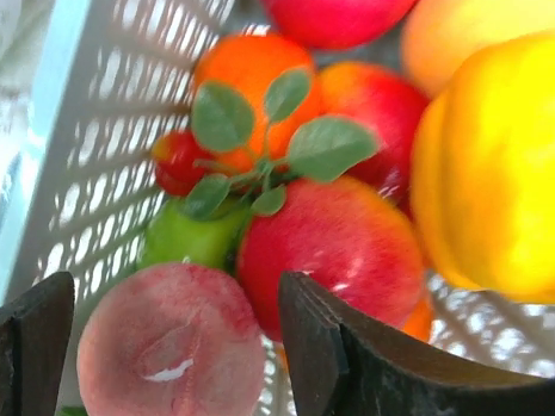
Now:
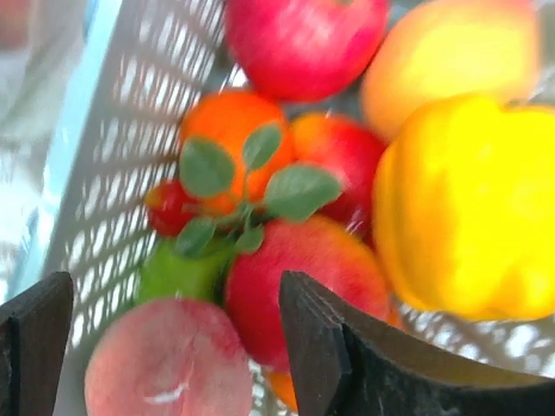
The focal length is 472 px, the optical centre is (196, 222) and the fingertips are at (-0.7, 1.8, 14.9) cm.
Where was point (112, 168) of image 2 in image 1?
[115, 114]
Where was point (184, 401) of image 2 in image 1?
[188, 379]
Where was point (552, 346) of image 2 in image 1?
out of view
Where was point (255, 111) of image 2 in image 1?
[279, 54]
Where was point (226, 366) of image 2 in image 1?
[236, 343]
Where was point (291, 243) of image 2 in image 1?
[317, 206]
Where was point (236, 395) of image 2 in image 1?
[247, 374]
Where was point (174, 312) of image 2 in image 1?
[180, 281]
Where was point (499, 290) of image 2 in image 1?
out of view
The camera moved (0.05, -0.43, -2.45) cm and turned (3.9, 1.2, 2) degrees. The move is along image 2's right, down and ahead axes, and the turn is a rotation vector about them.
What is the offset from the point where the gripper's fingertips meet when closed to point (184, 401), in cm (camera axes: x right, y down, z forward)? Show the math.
Same point in image 1: (188, 379)
Lens distortion: small
With the camera's turn undone = (188, 379) rotated by (-3.9, -1.2, -2) degrees = (184, 416)
Parallax in y = 416 − 401 = 15 px
Pixels from centre = 416 − 222 = 194 px
Depth = (focal length × move down − pixels from centre × move ahead) ÷ parallax = (472 × (-0.43) − 194 × (-2.45)) ÷ 15 = (-202.96 − (-475.3)) ÷ 15 = 272.34 ÷ 15 = 18.2 cm
Right of the camera = (x − centre x) × depth ÷ focal length = (184 − 196) × 18.2 ÷ 472 = -0.5 cm
Down from the camera = (y − centre y) × depth ÷ focal length = (401 − 222) × 18.2 ÷ 472 = 6.9 cm
Offset = (right, down, depth) − fingertips = (-0.5, 6.9, 18.2) − (-0.7, 1.8, 14.9) = (0.2, 5.1, 3.3) cm
Between the fingers? no
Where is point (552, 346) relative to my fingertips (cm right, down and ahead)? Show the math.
Same point in image 1: out of view, so can't triangulate
Depth ≈ 16.7 cm
Right of the camera ≈ 12.8 cm
Down from the camera ≈ 4.5 cm
Offset = (right, down, depth) − fingertips = (12.8, 4.5, 16.7) − (-0.7, 1.8, 14.9) = (13.5, 2.7, 1.8) cm
Between the fingers? no
